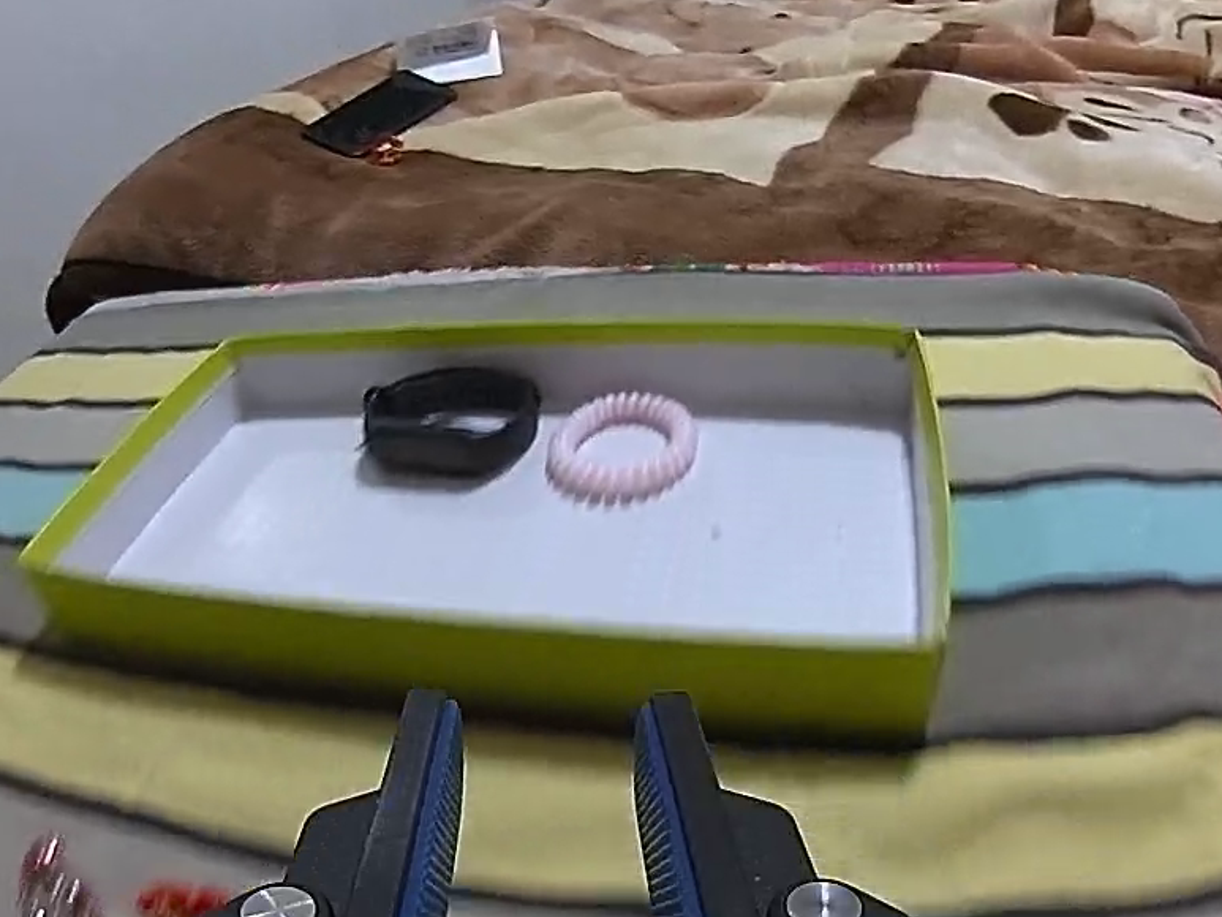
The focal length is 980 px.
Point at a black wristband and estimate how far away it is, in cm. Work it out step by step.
Pixel: (449, 419)
Endpoints: (362, 426), (538, 426)
Size in the image = 538 − 362 = 176 px
True size ≈ 6.2 cm
Distance = focal length × true size / size in the image = 980 × 6.2 / 176 = 34.5 cm
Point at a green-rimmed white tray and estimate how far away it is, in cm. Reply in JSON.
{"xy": [486, 645], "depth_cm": 23.9}
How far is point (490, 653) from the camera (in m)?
0.240
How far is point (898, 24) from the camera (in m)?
0.982
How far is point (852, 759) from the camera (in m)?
0.219
